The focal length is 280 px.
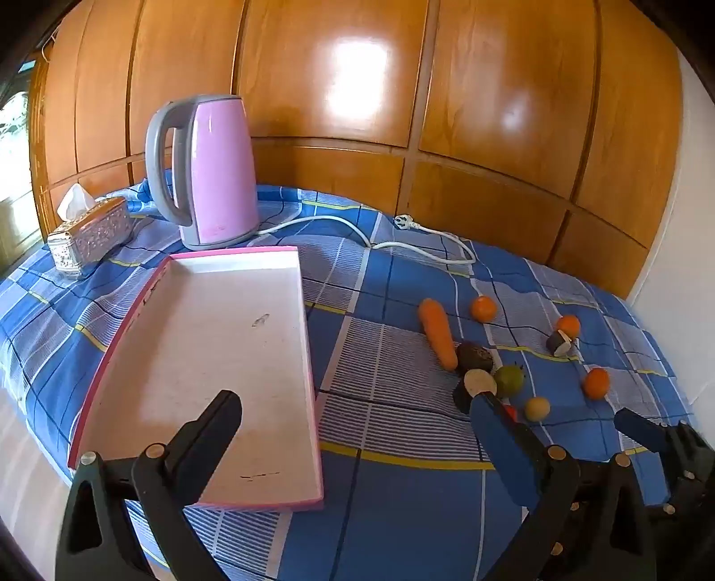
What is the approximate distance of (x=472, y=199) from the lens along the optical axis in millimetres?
491

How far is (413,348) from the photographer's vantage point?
271 millimetres

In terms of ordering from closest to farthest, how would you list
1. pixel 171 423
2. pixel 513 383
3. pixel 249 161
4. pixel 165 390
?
pixel 171 423 < pixel 165 390 < pixel 513 383 < pixel 249 161

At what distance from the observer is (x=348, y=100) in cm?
40.8

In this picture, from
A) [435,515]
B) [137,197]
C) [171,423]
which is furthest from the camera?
[137,197]

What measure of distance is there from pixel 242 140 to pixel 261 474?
41.1 cm

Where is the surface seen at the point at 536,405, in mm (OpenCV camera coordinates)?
(167, 86, 202)

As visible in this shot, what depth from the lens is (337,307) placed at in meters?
0.305

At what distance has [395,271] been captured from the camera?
14.59 inches

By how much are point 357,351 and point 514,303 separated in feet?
0.881

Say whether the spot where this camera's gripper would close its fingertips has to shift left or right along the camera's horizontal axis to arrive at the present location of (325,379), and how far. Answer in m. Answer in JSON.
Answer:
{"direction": "left", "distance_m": 0.024}

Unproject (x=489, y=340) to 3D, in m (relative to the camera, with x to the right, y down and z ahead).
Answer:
(0.161, 0.035, 0.300)

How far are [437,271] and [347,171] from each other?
0.277 metres

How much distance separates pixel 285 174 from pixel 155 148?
0.317 meters

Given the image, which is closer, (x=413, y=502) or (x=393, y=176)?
(x=413, y=502)

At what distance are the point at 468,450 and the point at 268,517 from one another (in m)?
0.152

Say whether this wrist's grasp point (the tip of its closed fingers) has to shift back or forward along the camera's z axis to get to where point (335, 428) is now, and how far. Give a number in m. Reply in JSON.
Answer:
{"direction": "forward", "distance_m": 0.058}

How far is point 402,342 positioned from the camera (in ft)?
0.904

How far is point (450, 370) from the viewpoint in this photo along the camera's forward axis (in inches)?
9.37

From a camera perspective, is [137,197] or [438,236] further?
[137,197]

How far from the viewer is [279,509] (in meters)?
0.122

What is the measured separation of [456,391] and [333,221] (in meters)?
0.384

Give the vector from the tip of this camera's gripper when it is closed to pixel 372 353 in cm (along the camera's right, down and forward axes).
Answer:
(1.7, 0.5, 12.7)

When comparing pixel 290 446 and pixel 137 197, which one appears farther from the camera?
pixel 137 197

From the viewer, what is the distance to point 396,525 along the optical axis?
0.134 m

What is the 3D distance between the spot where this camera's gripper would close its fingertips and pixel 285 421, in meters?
0.088

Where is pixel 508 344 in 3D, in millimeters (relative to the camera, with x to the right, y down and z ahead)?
(188, 41, 296)
